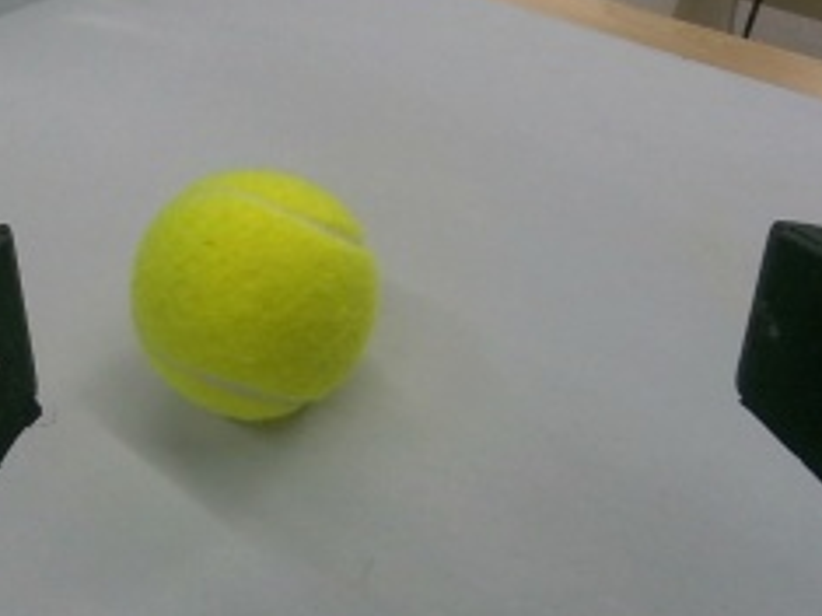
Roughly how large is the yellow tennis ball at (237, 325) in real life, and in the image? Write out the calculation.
Real size: about 6.2 cm
Opposite edges: (198, 404), (309, 182)
Apparent size = sqrt((309 - 198)^2 + (404 - 182)^2) = 248 px
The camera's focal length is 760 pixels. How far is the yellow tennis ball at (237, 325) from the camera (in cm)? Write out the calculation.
Depth = focal length * real size / apparent size = 760 * 6.2 / 248 = 19.0 cm
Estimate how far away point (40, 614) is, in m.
0.172
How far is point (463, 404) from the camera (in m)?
0.220
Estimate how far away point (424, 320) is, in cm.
24.5
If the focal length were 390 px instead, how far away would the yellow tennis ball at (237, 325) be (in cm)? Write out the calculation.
Depth = focal length * real size / apparent size = 390 * 6.2 / 248 = 9.8 cm
